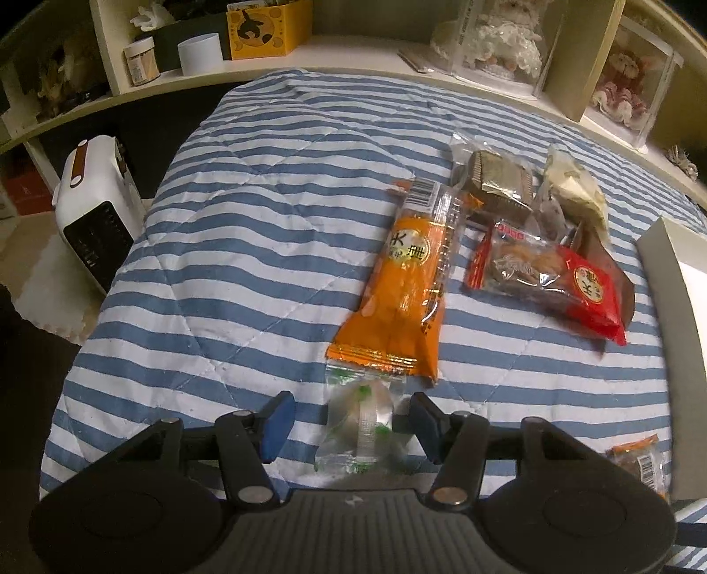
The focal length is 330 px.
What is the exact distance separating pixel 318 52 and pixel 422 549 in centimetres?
55.4

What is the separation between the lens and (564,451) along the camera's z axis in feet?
0.232

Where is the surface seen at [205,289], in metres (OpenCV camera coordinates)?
(-0.082, -0.018, 0.170)

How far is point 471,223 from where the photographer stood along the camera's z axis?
0.702 ft

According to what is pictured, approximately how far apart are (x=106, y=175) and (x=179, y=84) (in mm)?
185

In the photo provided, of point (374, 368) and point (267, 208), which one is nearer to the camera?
point (374, 368)

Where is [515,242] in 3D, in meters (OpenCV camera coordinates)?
(0.106, -0.052, 0.191)

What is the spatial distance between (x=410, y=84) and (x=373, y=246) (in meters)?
0.268

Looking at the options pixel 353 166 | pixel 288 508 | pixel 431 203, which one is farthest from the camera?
pixel 353 166

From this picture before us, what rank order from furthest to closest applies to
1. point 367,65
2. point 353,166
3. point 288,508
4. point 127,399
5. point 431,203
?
point 367,65
point 353,166
point 431,203
point 127,399
point 288,508

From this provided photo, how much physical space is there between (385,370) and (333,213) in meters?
0.108

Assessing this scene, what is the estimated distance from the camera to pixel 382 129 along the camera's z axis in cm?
25.9

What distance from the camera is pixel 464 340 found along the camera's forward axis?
0.599ft

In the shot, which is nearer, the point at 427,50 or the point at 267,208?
the point at 267,208

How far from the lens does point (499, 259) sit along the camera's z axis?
19.3 centimetres

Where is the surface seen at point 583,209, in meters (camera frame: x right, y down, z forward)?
(0.202, -0.098, 0.225)

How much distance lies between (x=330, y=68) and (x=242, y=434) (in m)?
0.433

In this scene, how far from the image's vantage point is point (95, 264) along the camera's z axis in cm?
32.0

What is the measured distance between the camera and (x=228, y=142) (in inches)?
9.57

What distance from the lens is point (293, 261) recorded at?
0.190 metres

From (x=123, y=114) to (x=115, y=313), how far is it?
1.611ft

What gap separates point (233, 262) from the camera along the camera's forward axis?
17.9 cm

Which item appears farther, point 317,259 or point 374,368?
point 317,259
